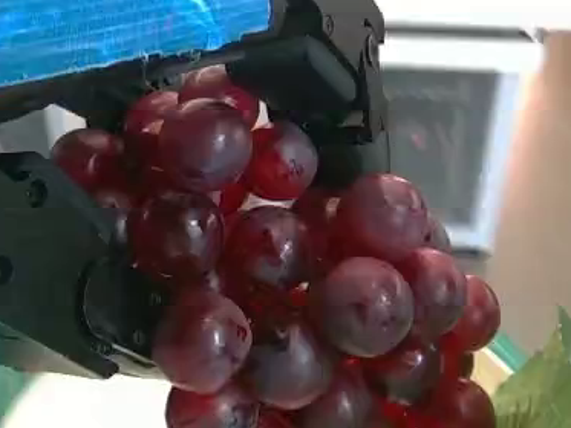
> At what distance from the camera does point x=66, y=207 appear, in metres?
0.088 metres
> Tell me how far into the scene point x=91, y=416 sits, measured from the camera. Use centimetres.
28.6 centimetres
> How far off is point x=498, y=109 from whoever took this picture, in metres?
1.687 metres
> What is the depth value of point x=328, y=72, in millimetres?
130 millimetres
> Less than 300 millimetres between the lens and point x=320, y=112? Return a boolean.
true
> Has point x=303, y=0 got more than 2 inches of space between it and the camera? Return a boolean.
true
